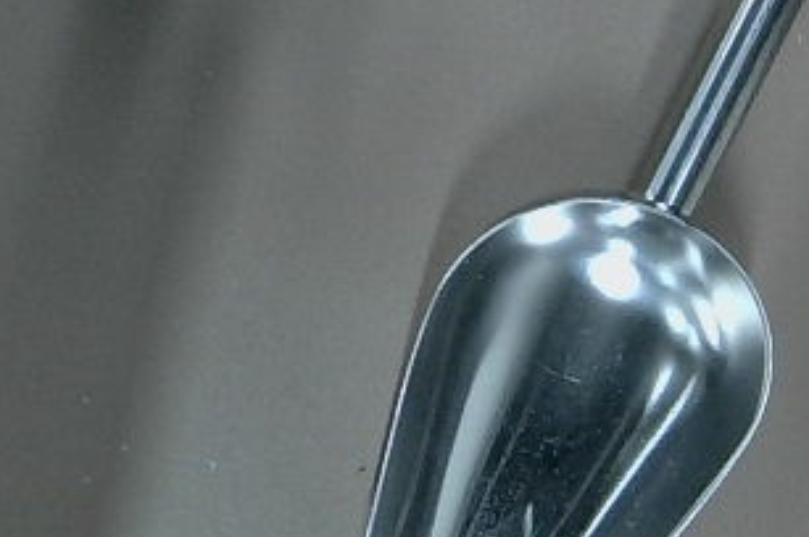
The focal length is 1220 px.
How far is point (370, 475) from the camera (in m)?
0.375
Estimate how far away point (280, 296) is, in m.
0.373
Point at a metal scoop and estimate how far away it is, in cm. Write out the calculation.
Location: (578, 417)
Edges: (545, 203), (774, 372)
Apparent size = √((774 - 545)² + (372 - 203)²) = 285 px
Real size ≈ 7.9 cm
Distance = focal length · real size / apparent size = 1220 · 7.9 / 285 = 33.8 cm
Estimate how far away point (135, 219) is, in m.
0.371
